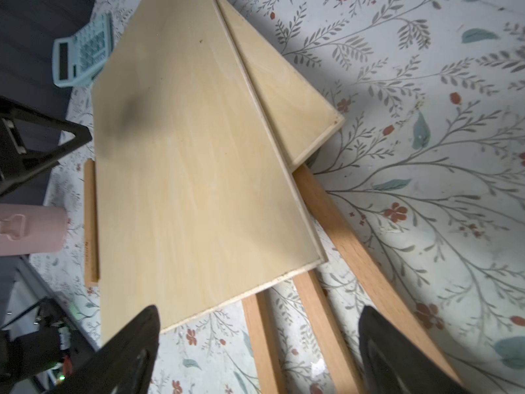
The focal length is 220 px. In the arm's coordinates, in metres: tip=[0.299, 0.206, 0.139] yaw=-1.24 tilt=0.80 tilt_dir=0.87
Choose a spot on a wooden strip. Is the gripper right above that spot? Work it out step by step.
Wooden strip: pixel (261, 327)
Spot straight below the gripper: (327, 277)
Gap right in the picture: about -0.060 m
Gap up in the picture: about -0.044 m
Picture right, in the arm's axes = (cos(yaw), sin(yaw)) = (cos(-1.24), sin(-1.24)) = (0.325, -0.946)
Picture up, in the arm's axes = (-sin(yaw), cos(yaw)) = (0.946, 0.325)
Move = gap right * picture right + gap up * picture up = -0.060 * (0.325, -0.946) + (-0.044) * (0.946, 0.325) = (-0.061, 0.042) m
Goal = tip + move = (0.299, 0.206) + (-0.061, 0.042) = (0.238, 0.248) m
Distance to move = sqrt((-0.061)^2 + 0.042^2) = 0.074 m
Lined up (within 0.02 m)? 0.074 >= 0.02, so no
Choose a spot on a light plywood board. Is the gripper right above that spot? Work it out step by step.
Light plywood board: pixel (206, 231)
Spot straight below the gripper: (327, 277)
Gap right in the picture: about -0.092 m
Gap up in the picture: about 0.038 m
Picture right, in the arm's axes = (cos(yaw), sin(yaw)) = (cos(-1.24), sin(-1.24)) = (0.325, -0.946)
Picture up, in the arm's axes = (-sin(yaw), cos(yaw)) = (0.946, 0.325)
Move = gap right * picture right + gap up * picture up = -0.092 * (0.325, -0.946) + 0.038 * (0.946, 0.325) = (0.006, 0.099) m
Goal = tip + move = (0.299, 0.206) + (0.006, 0.099) = (0.305, 0.305) m
Distance to move = sqrt(0.006^2 + 0.099^2) = 0.099 m
Lined up (within 0.02 m)? 0.099 >= 0.02, so no
